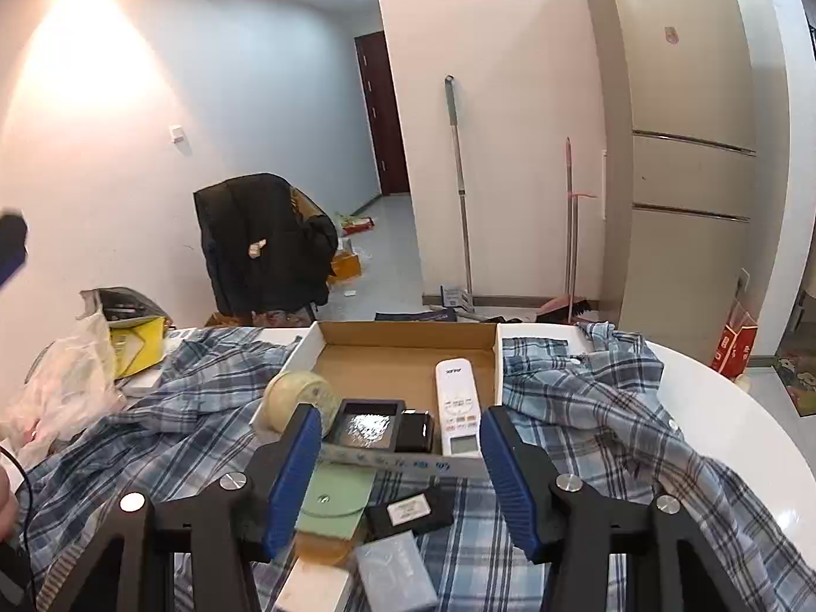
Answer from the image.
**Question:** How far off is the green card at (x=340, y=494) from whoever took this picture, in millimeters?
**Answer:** 276 mm

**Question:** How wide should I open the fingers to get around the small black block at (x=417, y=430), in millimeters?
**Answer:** 33 mm

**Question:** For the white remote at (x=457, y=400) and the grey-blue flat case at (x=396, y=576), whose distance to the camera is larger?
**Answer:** the white remote

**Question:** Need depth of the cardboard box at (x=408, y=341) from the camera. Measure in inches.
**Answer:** 17.9 in

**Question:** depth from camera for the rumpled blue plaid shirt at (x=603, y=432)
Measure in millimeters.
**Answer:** 291 mm

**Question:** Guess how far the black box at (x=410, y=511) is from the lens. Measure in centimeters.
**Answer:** 26.0 cm

